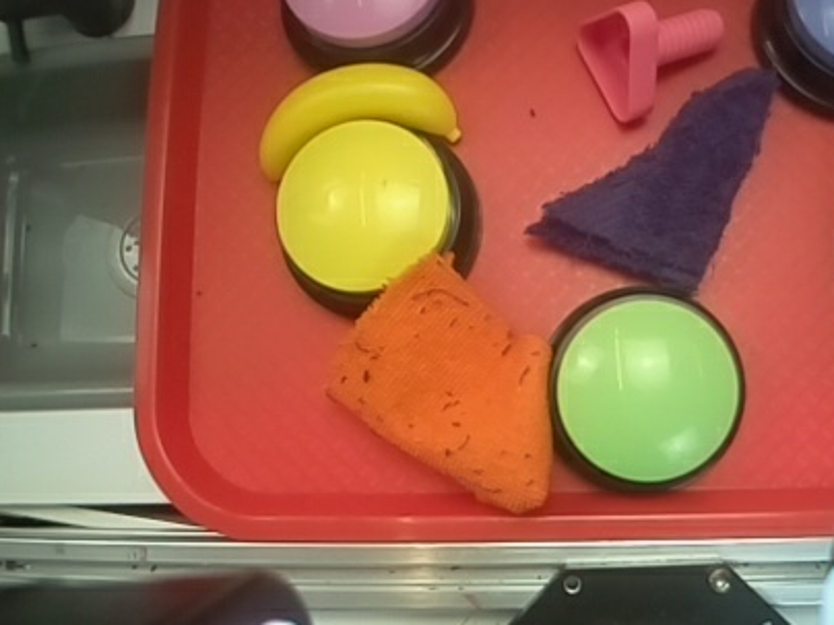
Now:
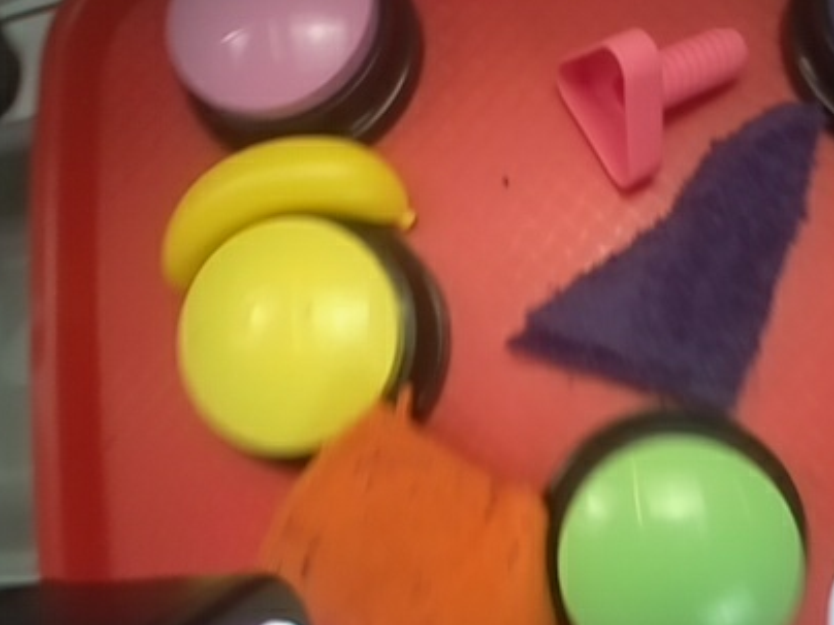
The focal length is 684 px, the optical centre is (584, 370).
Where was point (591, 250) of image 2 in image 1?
[595, 169]
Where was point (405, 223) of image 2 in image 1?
[453, 138]
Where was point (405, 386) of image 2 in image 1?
[449, 253]
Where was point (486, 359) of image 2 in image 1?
[510, 243]
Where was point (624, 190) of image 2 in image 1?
[623, 125]
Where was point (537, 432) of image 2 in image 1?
[544, 304]
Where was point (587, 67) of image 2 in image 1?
[601, 30]
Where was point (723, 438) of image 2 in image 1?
[686, 306]
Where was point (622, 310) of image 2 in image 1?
[616, 211]
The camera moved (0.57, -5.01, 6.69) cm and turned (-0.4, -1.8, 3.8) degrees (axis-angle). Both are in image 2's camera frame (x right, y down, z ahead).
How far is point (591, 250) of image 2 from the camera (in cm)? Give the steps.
Same point in image 1: (595, 169)
Lens distortion: small
Corrected for the turn = (595, 169) rotated by (0.4, 1.8, -3.8) degrees = (603, 163)
Parallax in y = 163 - 250 = -87 px
Pixels from centre = 163 - 370 = -207 px
Depth = (focal length * move down - pixels from centre * move ahead) / parallax = (684 * (-5.01) - (-207) * 6.69) / (-87) = (-3426.84 - (-1384.83)) / (-87) = -2042.01 / (-87) = 23.5 cm
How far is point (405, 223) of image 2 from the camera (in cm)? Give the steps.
Same point in image 1: (453, 138)
Lens distortion: small
Corrected for the turn = (453, 138) rotated by (0.4, 1.8, -3.8) degrees = (460, 143)
Parallax in y = 143 - 223 = -80 px
Pixels from centre = 143 - 370 = -227 px
Depth = (focal length * move down - pixels from centre * move ahead) / parallax = (684 * (-5.01) - (-227) * 6.69) / (-80) = (-3426.84 - (-1518.63)) / (-80) = -1908.21 / (-80) = 23.9 cm
